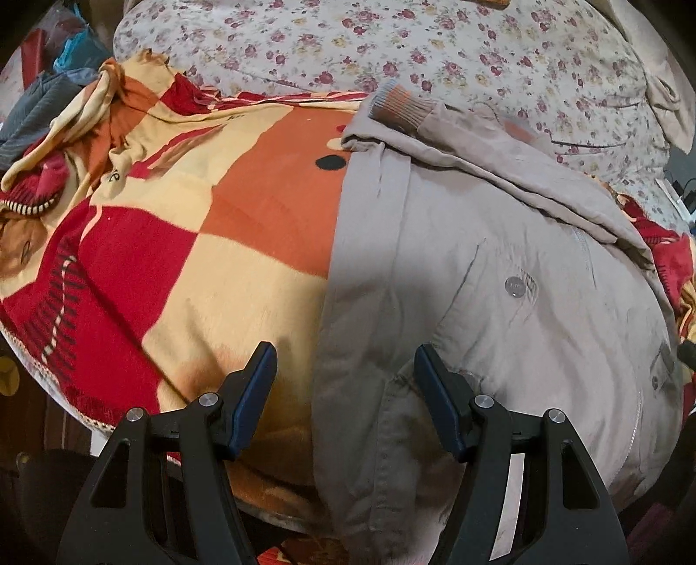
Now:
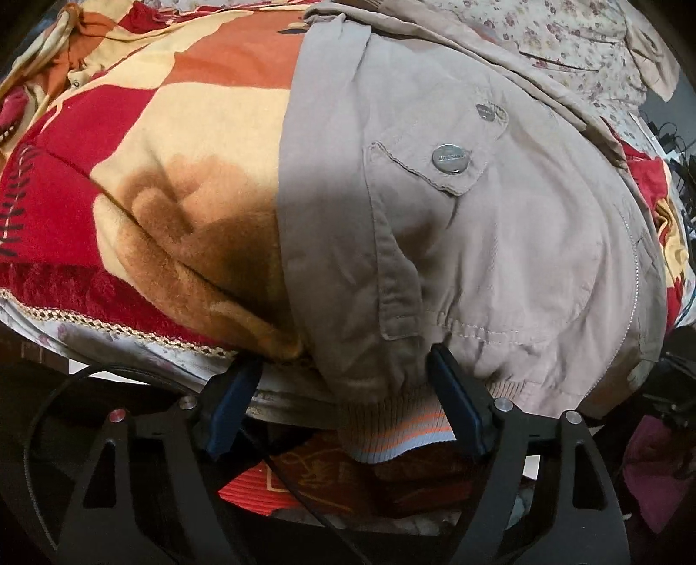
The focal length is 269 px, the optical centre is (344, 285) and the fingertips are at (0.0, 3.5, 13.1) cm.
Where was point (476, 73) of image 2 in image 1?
[513, 227]
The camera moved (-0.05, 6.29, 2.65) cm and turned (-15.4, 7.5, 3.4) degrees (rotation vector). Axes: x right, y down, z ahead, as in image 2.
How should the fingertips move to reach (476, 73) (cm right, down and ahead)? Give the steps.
Match in image 1: (513, 227)
Lens distortion: too large to triangulate
Depth by eye ≈ 14.1 cm
Right of the camera ≈ 10.3 cm
Down from the camera ≈ -16.6 cm
From the fingertips = (right, down, depth) - fingertips = (10.3, -16.6, 14.1) - (0.0, 3.5, 13.1) = (10.3, -20.1, 1.0) cm
Is that point where the fingertips would close? no
